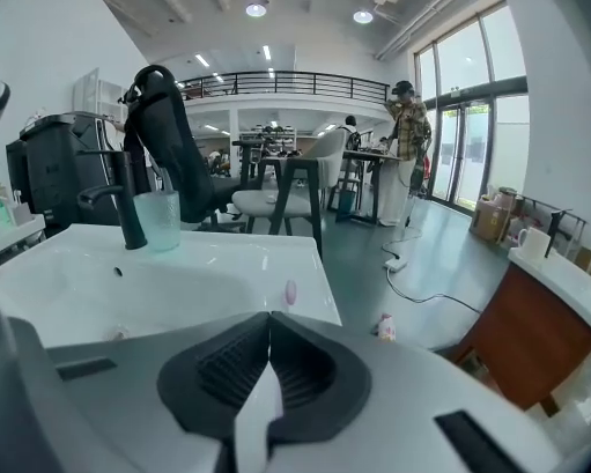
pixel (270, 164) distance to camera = 99.0 centimeters
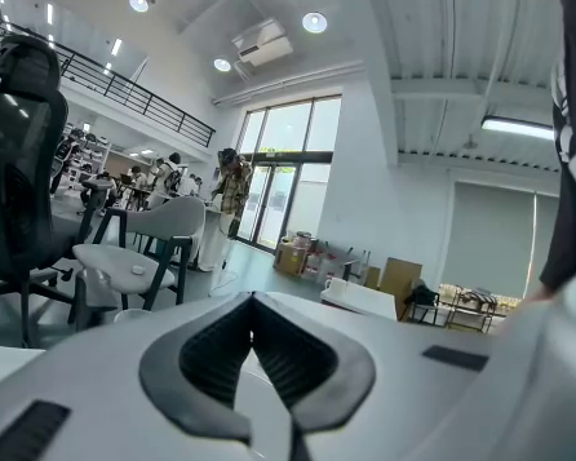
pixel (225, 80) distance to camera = 523.4 centimeters
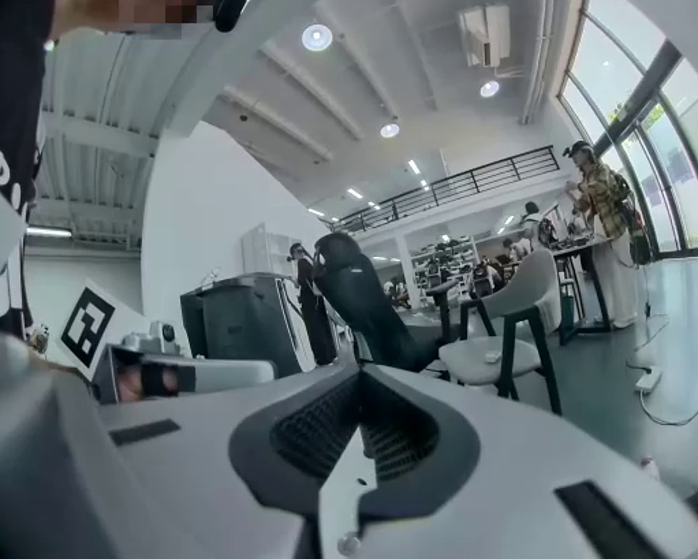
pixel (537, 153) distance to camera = 363.1 centimeters
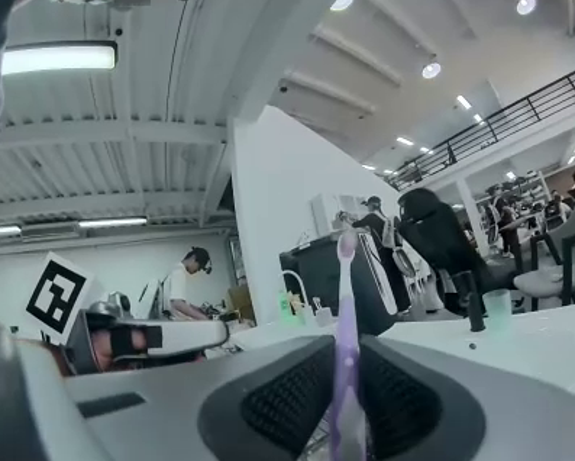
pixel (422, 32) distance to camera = 351.7 centimeters
